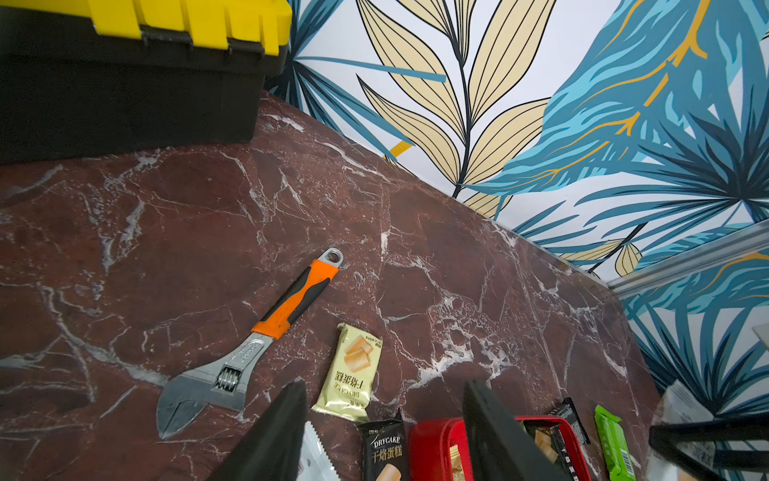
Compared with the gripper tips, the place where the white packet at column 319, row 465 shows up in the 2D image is lower.
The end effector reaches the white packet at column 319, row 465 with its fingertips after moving 5.1 centimeters left, 15.8 centimeters down and 5.3 centimeters forward.
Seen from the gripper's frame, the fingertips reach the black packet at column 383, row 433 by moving 0.0 centimeters left, 16.5 centimeters down and 7.9 centimeters forward.
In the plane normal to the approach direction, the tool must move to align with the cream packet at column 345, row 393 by 3.4 centimeters left and 14.1 centimeters down.
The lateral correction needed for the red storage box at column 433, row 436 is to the right.
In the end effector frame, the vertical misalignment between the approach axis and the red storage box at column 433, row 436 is 16.4 centimeters down.
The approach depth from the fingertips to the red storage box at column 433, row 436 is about 7.6 centimeters.
